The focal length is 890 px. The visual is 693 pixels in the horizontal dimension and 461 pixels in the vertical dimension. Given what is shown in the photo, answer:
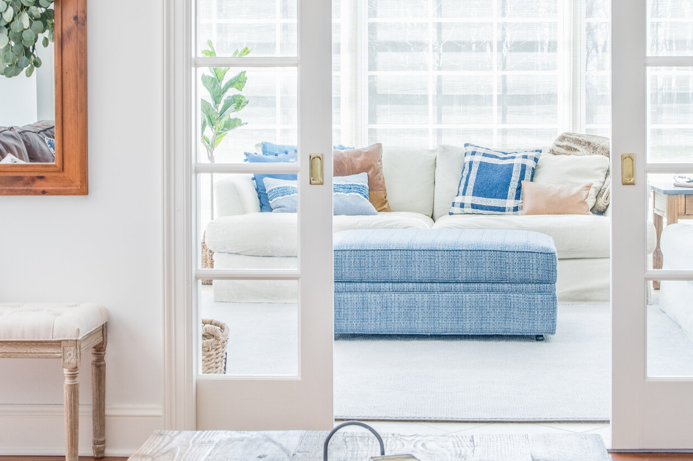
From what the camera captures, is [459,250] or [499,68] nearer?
[459,250]

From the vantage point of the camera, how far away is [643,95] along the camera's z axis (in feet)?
9.25

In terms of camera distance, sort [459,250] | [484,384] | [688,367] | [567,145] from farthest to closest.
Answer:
[567,145], [459,250], [484,384], [688,367]

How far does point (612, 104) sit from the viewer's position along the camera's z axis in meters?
2.85

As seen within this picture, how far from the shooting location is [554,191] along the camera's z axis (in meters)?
5.65

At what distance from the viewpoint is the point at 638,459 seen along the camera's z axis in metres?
2.89

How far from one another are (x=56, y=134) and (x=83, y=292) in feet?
1.76

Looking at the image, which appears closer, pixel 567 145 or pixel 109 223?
pixel 109 223

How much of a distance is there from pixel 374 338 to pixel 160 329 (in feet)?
6.08

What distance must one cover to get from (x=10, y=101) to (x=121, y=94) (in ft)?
1.26

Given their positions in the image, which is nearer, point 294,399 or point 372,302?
point 294,399

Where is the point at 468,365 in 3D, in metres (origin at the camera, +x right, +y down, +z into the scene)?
(0.57, 0.62, 4.17)

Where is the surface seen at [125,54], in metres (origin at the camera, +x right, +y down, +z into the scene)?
(-0.73, -0.59, 3.05)

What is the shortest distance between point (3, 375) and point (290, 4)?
1.57m

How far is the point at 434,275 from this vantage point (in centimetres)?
463

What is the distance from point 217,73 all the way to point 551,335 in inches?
96.0

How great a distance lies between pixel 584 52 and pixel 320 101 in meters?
3.73

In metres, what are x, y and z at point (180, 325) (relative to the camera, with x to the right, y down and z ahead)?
(-0.54, 0.31, 3.11)

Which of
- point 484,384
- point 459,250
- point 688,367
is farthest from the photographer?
point 459,250

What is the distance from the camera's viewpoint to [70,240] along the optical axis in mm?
3167

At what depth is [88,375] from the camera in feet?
10.5

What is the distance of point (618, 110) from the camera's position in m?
2.84

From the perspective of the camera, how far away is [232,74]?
305 cm
